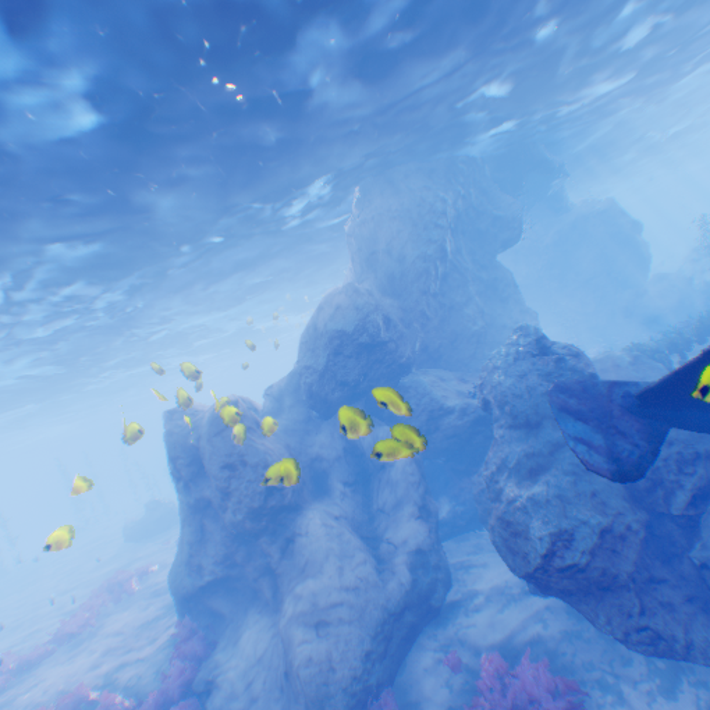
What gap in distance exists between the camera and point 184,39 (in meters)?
8.37

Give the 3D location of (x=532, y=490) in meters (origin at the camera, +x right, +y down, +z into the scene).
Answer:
(3.63, 2.77, 9.03)

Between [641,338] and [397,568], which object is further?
[641,338]

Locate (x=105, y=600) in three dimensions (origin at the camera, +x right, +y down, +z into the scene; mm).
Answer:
(-11251, 11075, 20054)

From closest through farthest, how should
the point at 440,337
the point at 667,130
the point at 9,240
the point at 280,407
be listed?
the point at 9,240 < the point at 280,407 < the point at 440,337 < the point at 667,130

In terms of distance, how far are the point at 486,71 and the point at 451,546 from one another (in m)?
15.1

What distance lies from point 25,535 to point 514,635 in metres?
90.0

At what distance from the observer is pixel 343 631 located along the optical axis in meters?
10.1

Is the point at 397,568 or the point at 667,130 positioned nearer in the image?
the point at 397,568

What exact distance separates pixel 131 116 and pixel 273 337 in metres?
48.0

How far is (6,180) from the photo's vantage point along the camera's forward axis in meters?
10.1

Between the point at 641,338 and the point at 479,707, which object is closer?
the point at 479,707

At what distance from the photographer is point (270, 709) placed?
10.3m

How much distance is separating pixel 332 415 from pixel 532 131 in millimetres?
16481

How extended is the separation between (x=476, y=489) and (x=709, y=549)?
17.9ft

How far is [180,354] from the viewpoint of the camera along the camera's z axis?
1633 inches

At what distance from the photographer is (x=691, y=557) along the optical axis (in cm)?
829

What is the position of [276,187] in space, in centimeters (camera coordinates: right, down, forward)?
(-277, -592, 1583)

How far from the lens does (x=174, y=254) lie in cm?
1802

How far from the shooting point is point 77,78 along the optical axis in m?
8.27

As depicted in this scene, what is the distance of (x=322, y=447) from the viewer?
47.4 ft

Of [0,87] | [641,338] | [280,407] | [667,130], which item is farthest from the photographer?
[667,130]

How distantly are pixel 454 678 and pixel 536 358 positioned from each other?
305 inches
